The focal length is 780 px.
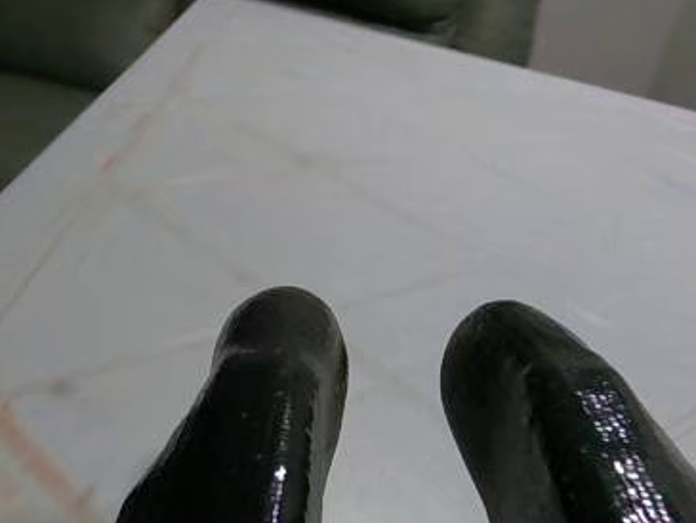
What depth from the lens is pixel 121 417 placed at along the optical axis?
0.21m

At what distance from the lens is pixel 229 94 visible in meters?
0.49

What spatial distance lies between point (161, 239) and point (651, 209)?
0.32 metres

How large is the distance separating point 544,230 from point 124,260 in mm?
227

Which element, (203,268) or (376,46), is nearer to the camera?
(203,268)

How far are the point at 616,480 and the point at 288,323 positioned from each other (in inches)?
1.63

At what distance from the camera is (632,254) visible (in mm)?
408

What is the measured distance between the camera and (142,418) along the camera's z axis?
0.704 ft

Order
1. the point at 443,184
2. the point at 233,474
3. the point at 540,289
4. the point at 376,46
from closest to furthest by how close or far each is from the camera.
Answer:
the point at 233,474, the point at 540,289, the point at 443,184, the point at 376,46

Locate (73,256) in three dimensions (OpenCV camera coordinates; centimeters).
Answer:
(-10.0, -0.2, 27.9)

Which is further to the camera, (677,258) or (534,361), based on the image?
(677,258)

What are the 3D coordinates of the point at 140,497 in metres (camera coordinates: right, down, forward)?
(-0.018, 0.020, 0.066)

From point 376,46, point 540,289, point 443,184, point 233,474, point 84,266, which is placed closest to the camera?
point 233,474

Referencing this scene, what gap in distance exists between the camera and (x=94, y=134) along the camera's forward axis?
38.2 centimetres

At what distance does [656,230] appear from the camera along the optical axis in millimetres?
453

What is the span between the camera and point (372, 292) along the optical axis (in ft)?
1.01

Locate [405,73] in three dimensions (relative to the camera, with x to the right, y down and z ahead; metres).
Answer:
(0.050, -0.159, 0.653)

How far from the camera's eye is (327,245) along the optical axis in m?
0.34

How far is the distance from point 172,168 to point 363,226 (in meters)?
0.10

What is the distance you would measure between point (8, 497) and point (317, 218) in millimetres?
204

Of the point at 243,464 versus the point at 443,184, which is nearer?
the point at 243,464

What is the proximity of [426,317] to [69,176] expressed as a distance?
167mm

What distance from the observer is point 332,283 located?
0.31m
